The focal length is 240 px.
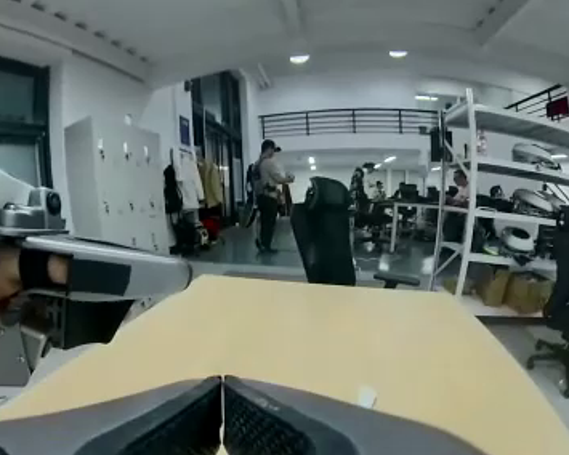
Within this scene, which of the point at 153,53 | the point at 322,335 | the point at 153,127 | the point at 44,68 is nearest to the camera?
the point at 322,335

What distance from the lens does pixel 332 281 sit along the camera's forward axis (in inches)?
46.19

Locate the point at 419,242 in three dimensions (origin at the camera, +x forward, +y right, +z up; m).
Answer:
(4.398, 2.471, -0.228)

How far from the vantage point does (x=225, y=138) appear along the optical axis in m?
4.51

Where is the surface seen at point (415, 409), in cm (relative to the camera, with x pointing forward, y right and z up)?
(33.5, 23.8, -28.8)

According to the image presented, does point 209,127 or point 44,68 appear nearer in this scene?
point 44,68

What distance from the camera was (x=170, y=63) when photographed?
7.877ft

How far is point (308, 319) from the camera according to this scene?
0.64 m

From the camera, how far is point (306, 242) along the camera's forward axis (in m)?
1.08

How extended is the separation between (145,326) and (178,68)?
2.95 metres

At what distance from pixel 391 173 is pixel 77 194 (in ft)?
17.51

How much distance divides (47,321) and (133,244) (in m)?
2.13

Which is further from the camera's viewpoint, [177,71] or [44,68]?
[177,71]

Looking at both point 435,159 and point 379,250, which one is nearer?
point 435,159

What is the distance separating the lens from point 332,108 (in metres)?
4.38

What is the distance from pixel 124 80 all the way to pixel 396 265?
378.8 centimetres

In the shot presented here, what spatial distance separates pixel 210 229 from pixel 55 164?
237.0 cm

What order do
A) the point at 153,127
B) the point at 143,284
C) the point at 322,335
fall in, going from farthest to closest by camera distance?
1. the point at 153,127
2. the point at 322,335
3. the point at 143,284

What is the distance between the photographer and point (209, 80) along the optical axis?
4.14 meters

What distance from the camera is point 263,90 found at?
4481 millimetres

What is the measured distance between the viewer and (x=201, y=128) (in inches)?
159.50

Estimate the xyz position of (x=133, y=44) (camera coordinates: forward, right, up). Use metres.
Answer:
(1.943, -1.418, 1.995)
